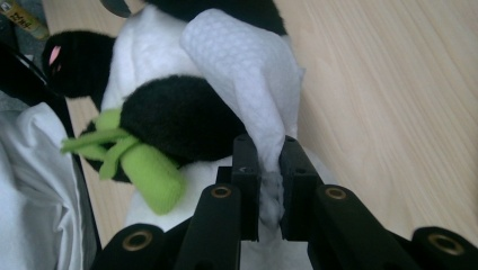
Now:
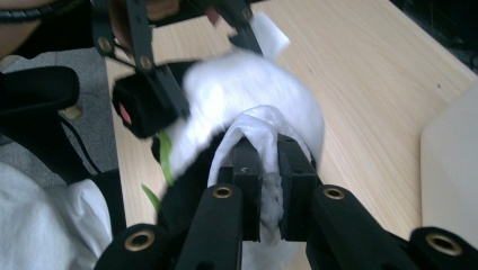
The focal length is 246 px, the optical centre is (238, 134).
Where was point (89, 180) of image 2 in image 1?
[43, 103]
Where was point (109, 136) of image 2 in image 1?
hidden
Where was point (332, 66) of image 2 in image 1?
out of view
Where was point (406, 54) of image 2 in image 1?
out of view
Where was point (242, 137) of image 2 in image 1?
moved
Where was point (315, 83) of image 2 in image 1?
out of view
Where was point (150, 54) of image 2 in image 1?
moved
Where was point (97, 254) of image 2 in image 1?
[61, 191]
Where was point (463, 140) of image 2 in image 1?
out of view
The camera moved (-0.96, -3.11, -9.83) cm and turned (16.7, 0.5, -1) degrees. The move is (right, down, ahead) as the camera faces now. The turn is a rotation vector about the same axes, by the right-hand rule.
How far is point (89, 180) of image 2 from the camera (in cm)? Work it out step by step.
Match in image 1: (43, 103)
Lens distortion: small
With the camera's turn undone = (43, 103) rotated by (-16.7, -0.5, 1) degrees = (39, 172)
Disparity in x = 39 − 89 = -50 px
Pixels from centre = 39 − 238 = -199 px
Depth = (focal length × move right − pixels from centre × move ahead) ÷ disparity = (246 × (-0.96) − (-199) × (-9.83)) ÷ (-50) = (-236.16 − 1956.17) ÷ (-50) = -2192.33 ÷ (-50) = 43.8 cm
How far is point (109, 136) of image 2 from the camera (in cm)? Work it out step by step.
Match in image 1: hidden, so can't triangulate
Estimated depth ≈ 115.4 cm
